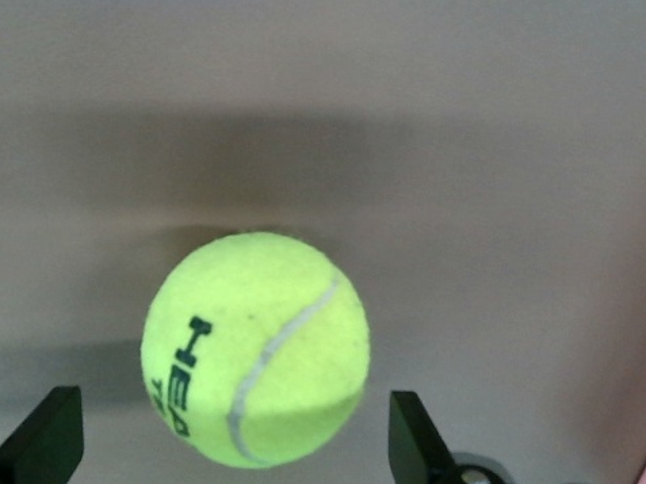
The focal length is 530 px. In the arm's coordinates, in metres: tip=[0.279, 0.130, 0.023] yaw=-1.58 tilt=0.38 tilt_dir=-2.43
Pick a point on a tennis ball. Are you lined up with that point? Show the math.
Tennis ball: pixel (257, 338)
Where the gripper would land: (239, 401)
Offset right in the picture ≈ 0.002 m
Offset up in the picture ≈ 0.042 m
Picture right, in the arm's axes = (cos(yaw), sin(yaw)) = (cos(-1.58), sin(-1.58)) = (-0.009, -1.000)
Picture up, in the arm's axes = (-sin(yaw), cos(yaw)) = (1.000, -0.009)
Move = offset right × picture right + offset up × picture up = 0.002 × (-0.009, -1.000) + 0.042 × (1.000, -0.009) = (0.042, -0.002) m
Target = tip + move = (0.279, 0.130) + (0.042, -0.002) = (0.321, 0.128) m
Length of the move = √(0.042² + (-0.002)²) = 0.042 m
Lined up (within 0.02 m)? 0.042 ≥ 0.02, so no
